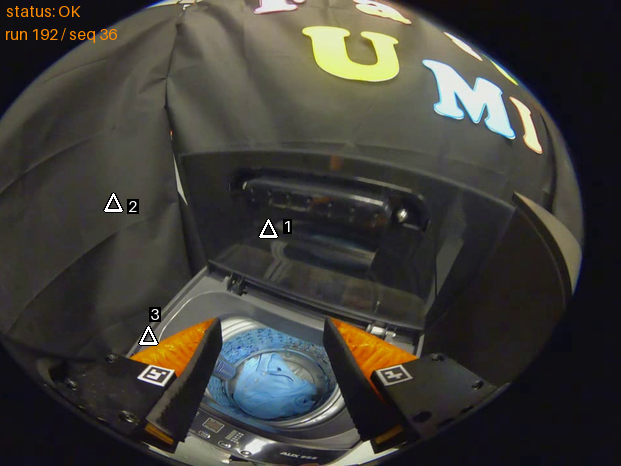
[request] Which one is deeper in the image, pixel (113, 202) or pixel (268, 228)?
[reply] Pixel (113, 202).
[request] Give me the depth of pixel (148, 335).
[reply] 213 millimeters.
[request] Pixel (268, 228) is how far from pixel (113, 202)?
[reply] 552 millimeters.
